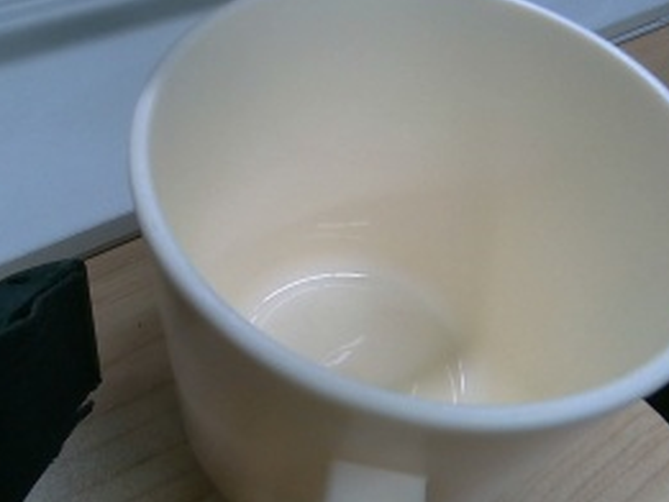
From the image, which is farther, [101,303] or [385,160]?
[101,303]

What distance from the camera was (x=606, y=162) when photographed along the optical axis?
0.341 ft

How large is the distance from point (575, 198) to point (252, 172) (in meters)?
0.066

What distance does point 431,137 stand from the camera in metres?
0.126

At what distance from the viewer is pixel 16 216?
0.149 metres

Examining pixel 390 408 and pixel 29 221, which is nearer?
pixel 390 408

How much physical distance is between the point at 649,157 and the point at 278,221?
3.17 inches

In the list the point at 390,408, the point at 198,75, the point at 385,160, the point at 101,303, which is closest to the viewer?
the point at 390,408

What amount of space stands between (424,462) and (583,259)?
0.216ft

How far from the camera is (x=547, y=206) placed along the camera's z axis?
11.9 cm

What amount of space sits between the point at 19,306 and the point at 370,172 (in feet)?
0.281

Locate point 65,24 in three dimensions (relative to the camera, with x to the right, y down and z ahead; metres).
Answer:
(-0.099, -0.083, 0.198)

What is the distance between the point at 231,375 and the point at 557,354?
0.261 ft

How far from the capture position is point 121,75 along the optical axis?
0.186 meters

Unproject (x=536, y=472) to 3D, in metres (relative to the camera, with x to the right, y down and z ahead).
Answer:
(0.051, 0.056, 0.144)

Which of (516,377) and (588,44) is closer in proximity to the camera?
(588,44)

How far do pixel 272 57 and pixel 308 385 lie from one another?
0.224 feet

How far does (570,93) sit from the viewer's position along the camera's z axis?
0.344ft

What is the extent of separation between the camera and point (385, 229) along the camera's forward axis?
0.151 meters

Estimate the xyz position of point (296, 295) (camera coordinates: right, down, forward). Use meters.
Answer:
(-0.011, 0.013, 0.157)

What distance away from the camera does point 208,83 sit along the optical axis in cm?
9.3

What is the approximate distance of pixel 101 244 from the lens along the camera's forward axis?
158 millimetres

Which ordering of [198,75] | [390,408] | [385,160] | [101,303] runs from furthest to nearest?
[101,303] → [385,160] → [198,75] → [390,408]
